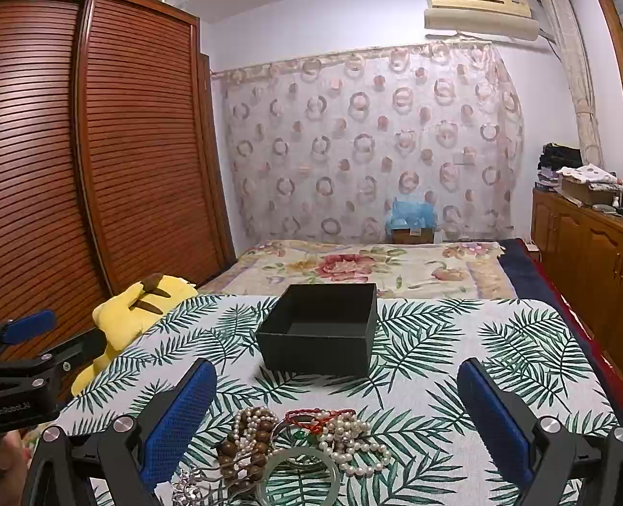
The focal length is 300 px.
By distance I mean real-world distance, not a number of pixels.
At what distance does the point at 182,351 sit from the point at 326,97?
210.9cm

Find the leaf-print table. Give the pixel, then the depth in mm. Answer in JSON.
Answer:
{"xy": [443, 468], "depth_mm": 179}

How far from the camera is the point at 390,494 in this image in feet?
0.55

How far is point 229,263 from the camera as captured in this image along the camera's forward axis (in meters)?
1.61

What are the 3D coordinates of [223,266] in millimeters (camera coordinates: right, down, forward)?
(-480, 69, 1571)

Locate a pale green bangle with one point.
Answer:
[300, 489]

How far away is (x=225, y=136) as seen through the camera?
2.32 meters

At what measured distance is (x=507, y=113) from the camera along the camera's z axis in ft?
5.41

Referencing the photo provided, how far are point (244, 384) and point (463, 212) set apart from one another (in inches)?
83.06

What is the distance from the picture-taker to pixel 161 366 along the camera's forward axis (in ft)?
1.22

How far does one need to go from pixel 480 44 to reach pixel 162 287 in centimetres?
245.9

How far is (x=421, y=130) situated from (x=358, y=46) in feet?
2.69

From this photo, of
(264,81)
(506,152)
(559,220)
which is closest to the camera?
(559,220)

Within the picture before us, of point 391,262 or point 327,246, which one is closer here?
point 391,262

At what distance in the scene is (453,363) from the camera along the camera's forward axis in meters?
0.30

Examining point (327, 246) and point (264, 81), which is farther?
point (264, 81)

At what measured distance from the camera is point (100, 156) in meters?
0.80

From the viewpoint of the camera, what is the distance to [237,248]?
2598 mm

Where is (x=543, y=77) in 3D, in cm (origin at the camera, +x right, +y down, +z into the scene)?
(169.9, -141.6, 144.1)

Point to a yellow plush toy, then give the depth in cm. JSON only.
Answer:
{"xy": [141, 311], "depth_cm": 71.0}
